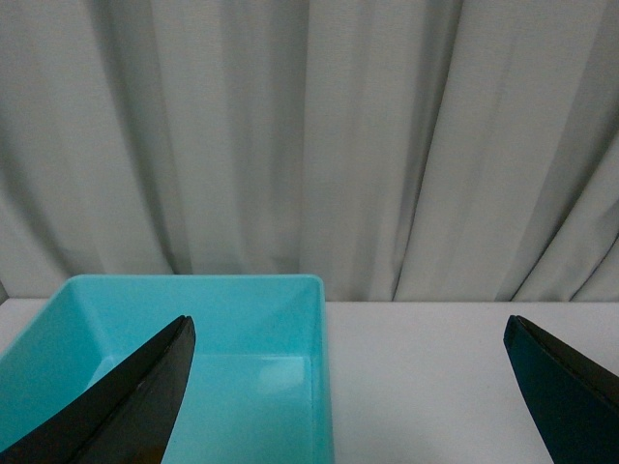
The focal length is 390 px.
To reach the turquoise bin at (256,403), how far do I go left or right, up or down, forward or back? Round it.
The move is 6 cm to the left, 26 cm down and 16 cm forward.
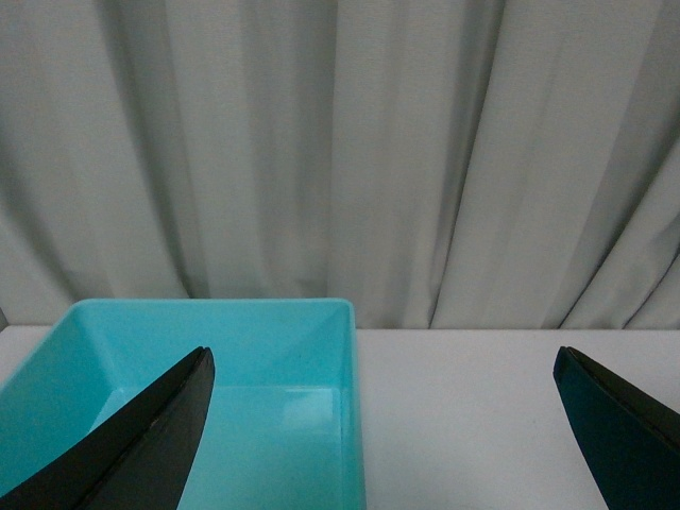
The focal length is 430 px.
To reach the turquoise bin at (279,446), how far do I go left or right, up or down, forward or back? Round it.
The move is 6 cm to the left, 26 cm down and 16 cm forward.
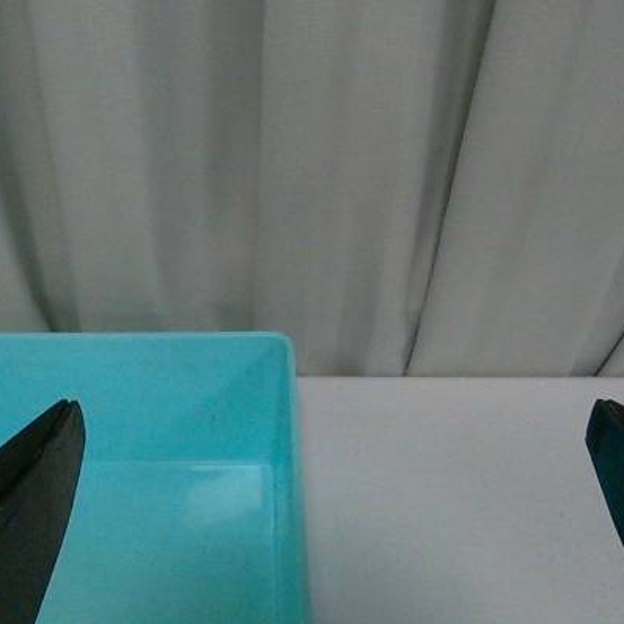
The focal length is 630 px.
To reach the turquoise bin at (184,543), how far do I go left or right, up or down, forward or back? Round it.
The move is 6 cm to the left, 26 cm down and 17 cm forward.
